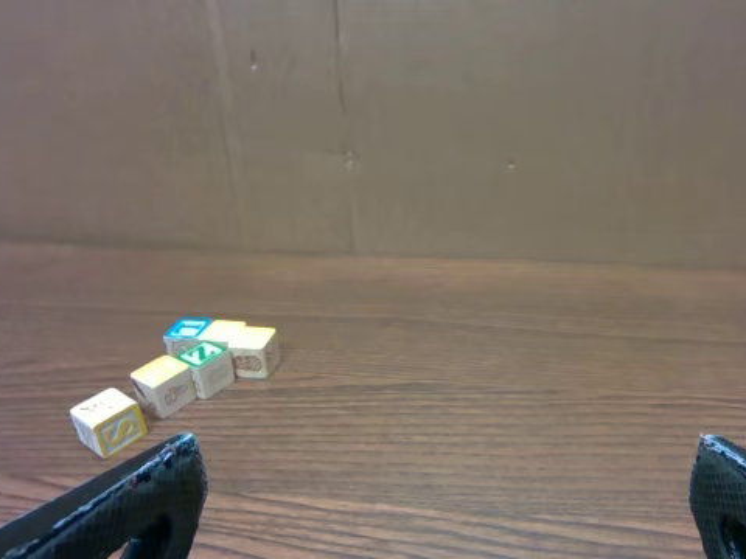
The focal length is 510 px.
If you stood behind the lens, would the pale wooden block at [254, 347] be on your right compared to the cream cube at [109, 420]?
yes
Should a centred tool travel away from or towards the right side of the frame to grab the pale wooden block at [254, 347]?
away from
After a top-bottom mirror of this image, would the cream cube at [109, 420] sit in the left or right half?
left
